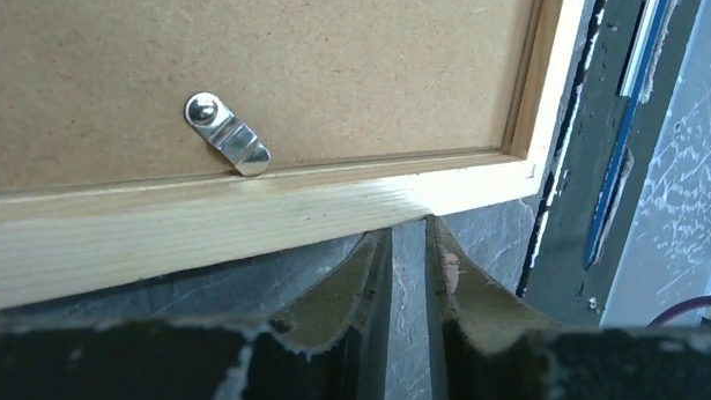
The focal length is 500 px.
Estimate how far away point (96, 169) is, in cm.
9.3
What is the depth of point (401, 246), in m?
0.173
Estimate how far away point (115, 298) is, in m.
0.107
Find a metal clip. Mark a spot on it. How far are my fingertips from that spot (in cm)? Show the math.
Where the fingertips would meet: at (405, 228), depth ~ 14.9 cm
Metal clip: at (226, 132), depth ~ 10.8 cm
Forward = object depth - fingertip depth = 10.8 - 14.9 = -4.1 cm
Right of the fingertips ~ -3.8 cm
Down from the fingertips ~ -2.6 cm
Straight-line distance = sqrt(forward**2 + right**2 + down**2) = sqrt((-4.1)**2 + (-3.8)**2 + (-2.6)**2) = 6.2 cm
